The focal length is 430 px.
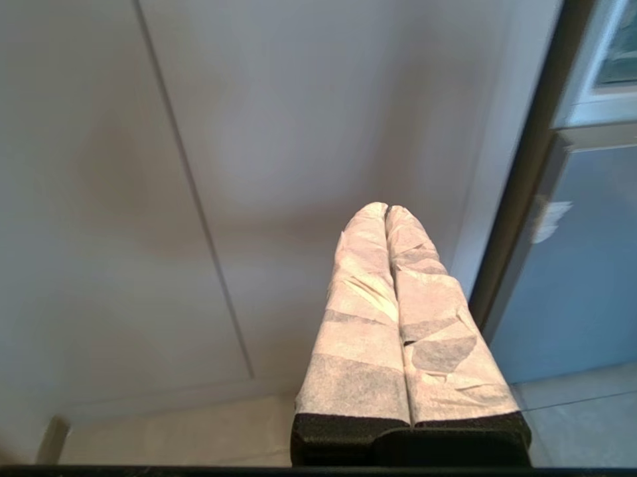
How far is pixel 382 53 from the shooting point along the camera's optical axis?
1.893 ft

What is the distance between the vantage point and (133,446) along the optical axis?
1.164 metres

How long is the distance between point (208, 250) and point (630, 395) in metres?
1.228

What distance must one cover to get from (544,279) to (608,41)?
0.453m

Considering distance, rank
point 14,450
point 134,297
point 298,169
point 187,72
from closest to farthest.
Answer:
1. point 187,72
2. point 298,169
3. point 134,297
4. point 14,450

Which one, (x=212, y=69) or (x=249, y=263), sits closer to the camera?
(x=212, y=69)

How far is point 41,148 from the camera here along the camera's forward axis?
605 mm

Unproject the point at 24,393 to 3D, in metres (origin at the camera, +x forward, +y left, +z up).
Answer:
(1.035, 0.676, -0.359)

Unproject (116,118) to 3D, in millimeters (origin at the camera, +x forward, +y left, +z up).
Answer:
(590, 265, 158)

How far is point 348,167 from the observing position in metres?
0.701

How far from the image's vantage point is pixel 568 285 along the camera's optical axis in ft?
2.899

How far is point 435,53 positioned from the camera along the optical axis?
585 millimetres

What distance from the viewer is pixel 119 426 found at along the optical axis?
1199 millimetres

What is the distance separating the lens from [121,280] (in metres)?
0.807

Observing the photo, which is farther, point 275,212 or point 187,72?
point 275,212

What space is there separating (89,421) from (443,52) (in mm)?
1232

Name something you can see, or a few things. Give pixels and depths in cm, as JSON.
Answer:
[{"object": "beige cabinet doors", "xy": [188, 165], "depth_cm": 65.5}]

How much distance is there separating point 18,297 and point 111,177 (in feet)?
1.099
